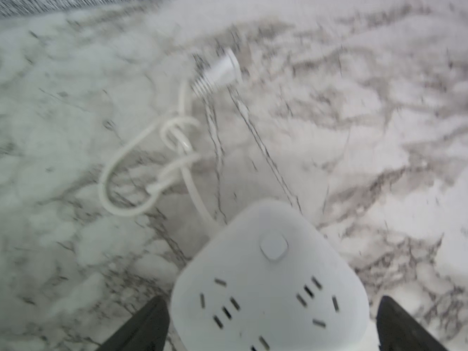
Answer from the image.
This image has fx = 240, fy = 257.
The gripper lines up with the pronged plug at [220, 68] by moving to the left.
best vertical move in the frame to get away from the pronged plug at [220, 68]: down
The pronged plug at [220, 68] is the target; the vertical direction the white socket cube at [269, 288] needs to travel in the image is up.
